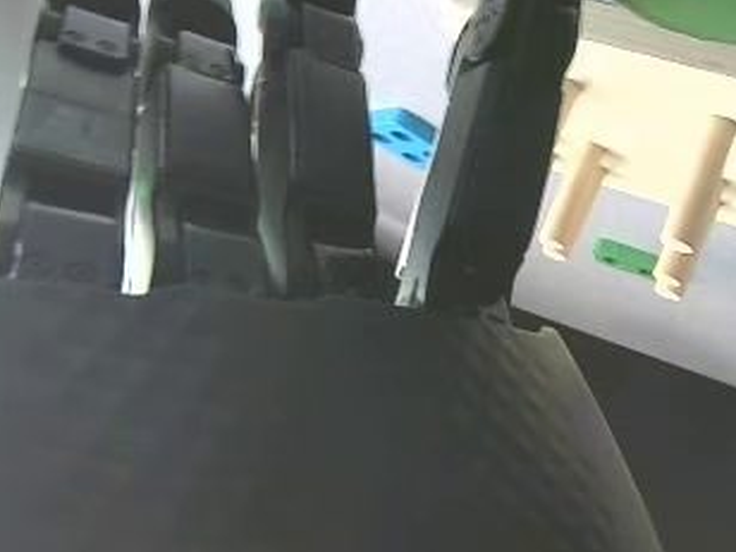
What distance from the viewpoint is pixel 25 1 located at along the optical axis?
445 millimetres

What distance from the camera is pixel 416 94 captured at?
342mm

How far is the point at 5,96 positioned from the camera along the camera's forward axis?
0.47m

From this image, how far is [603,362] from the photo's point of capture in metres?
0.86

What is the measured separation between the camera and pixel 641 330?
2.247 ft

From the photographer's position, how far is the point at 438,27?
0.27 meters

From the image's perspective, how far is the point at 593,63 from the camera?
211 millimetres

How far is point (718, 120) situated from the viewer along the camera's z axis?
0.21 meters
